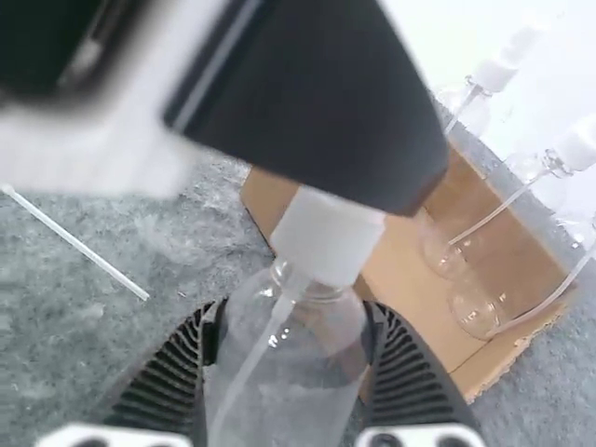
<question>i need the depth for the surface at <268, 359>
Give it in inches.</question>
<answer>Around 4.2 inches.</answer>
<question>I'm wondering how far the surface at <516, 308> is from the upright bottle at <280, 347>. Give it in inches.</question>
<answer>Around 9.7 inches.</answer>
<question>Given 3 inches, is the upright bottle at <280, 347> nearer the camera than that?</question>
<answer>Nope.</answer>
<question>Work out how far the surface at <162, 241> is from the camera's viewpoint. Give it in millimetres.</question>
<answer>Around 224 millimetres.</answer>
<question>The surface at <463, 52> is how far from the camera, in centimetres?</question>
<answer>Around 45.5 centimetres.</answer>
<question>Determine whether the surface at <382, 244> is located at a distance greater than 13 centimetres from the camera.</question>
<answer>Yep.</answer>
